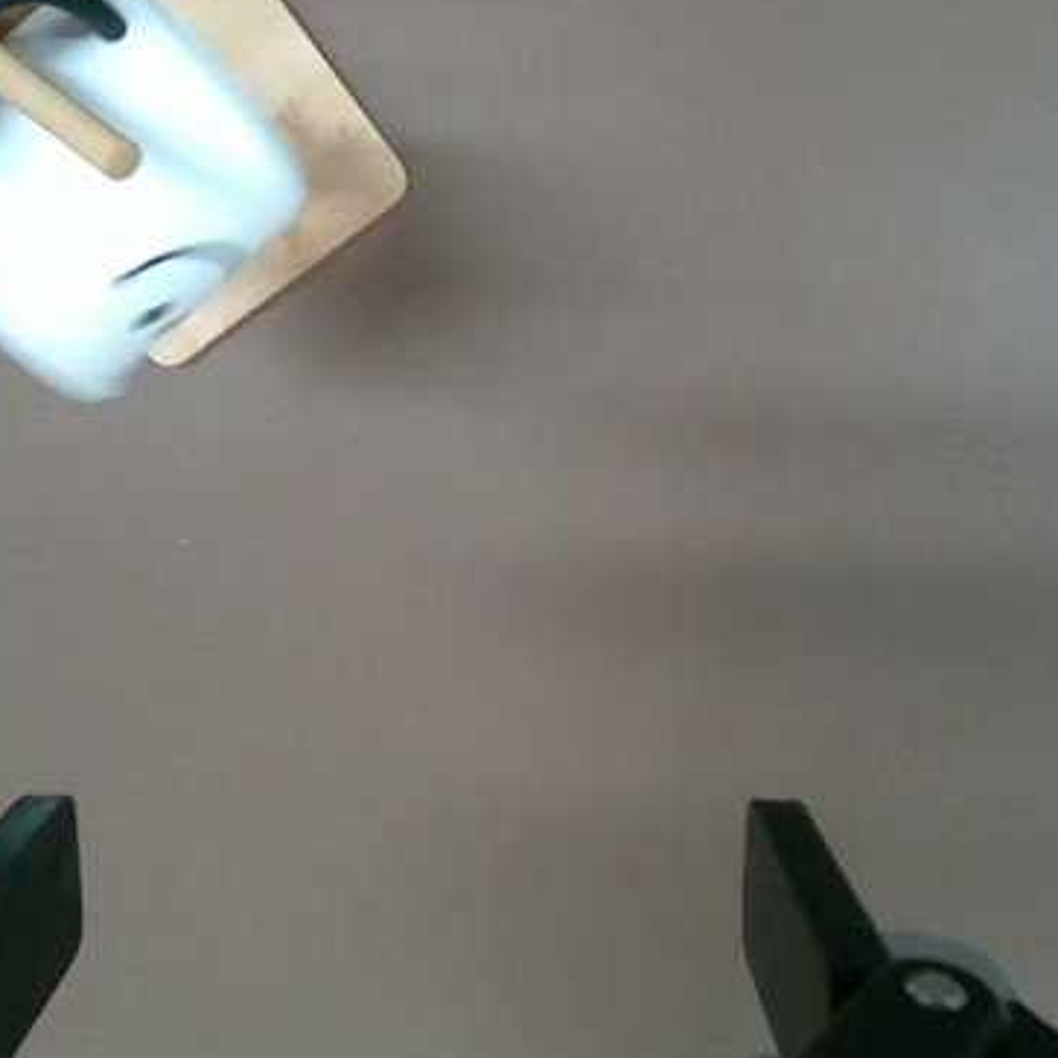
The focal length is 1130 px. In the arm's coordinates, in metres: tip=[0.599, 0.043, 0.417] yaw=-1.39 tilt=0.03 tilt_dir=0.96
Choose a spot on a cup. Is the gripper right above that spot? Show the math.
Cup: at (71, 263)
Where the gripper would land: (485, 501)
Gap right in the image: about -0.094 m
Gap up in the image: about 0.099 m
Image right, in the arm's axes = (cos(yaw), sin(yaw)) = (cos(-1.39), sin(-1.39)) = (0.180, -0.984)
Image up, in the arm's axes = (-sin(yaw), cos(yaw)) = (0.984, 0.180)
Move = gap right * image right + gap up * image up = -0.094 * (0.180, -0.984) + 0.099 * (0.984, 0.180) = (0.080, 0.110) m
Target = tip + move = (0.599, 0.043) + (0.080, 0.110) = (0.679, 0.153) m
Distance to move = sqrt(0.080^2 + 0.110^2) = 0.136 m
Lined up (within 0.02 m)? 0.136 >= 0.02, so no
